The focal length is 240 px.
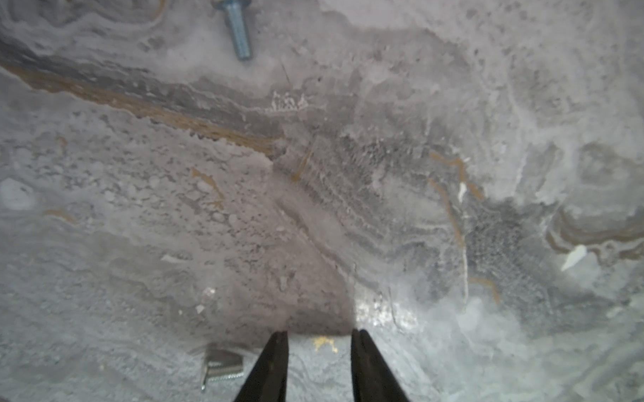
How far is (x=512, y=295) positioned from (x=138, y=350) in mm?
158

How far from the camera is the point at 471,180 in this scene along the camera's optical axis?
0.302 ft

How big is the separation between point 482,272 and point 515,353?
0.046 meters

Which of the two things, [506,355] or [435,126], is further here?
[506,355]

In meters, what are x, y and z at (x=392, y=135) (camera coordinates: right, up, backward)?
(0.025, 0.022, -0.086)

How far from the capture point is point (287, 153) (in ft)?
0.275

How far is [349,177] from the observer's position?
3.45 inches

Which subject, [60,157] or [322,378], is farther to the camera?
[322,378]

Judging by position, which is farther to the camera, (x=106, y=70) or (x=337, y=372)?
(x=337, y=372)

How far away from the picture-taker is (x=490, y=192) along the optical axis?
9.4 centimetres

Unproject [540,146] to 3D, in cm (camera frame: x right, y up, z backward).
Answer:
(8.3, 1.9, -9.2)

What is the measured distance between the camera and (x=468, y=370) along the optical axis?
11.0 centimetres

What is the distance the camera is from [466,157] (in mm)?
90

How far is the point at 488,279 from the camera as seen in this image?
10.2 cm

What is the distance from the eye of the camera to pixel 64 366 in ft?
0.300

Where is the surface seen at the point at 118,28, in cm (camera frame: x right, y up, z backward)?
(-6.2, 4.9, -7.2)

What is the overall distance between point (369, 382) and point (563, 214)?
101 millimetres

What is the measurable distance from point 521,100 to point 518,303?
0.080 meters

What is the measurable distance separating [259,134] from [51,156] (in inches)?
2.66

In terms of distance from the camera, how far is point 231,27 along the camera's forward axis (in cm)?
7.2

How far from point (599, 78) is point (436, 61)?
0.063m
